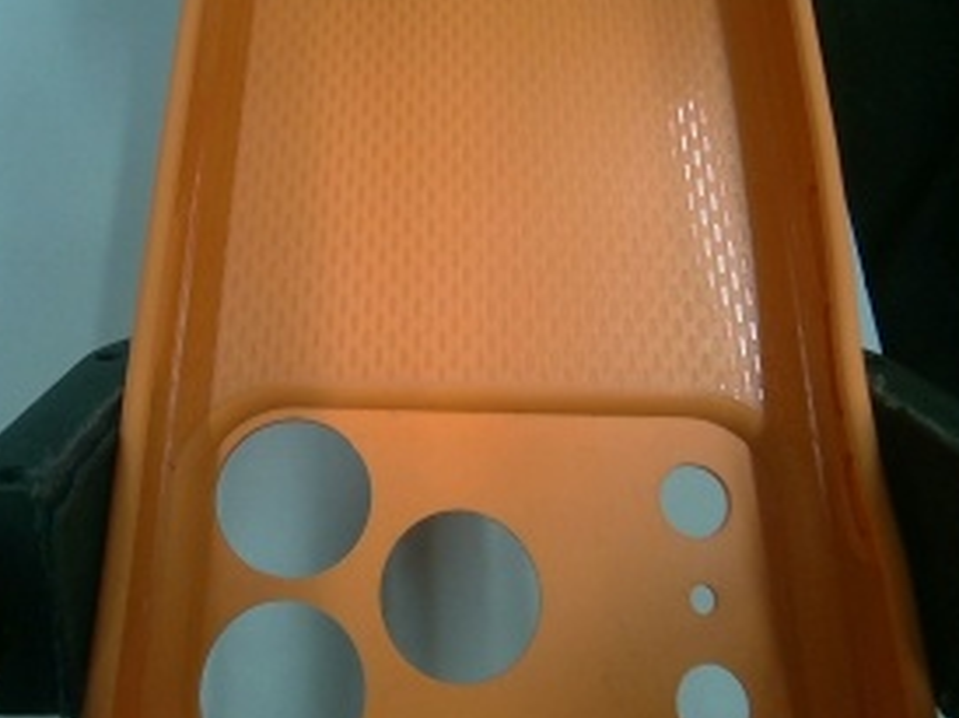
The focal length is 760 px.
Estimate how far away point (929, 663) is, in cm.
6.6
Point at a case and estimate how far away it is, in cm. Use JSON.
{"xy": [491, 222], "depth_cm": 9.1}
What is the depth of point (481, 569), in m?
0.150
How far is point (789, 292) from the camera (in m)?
0.086
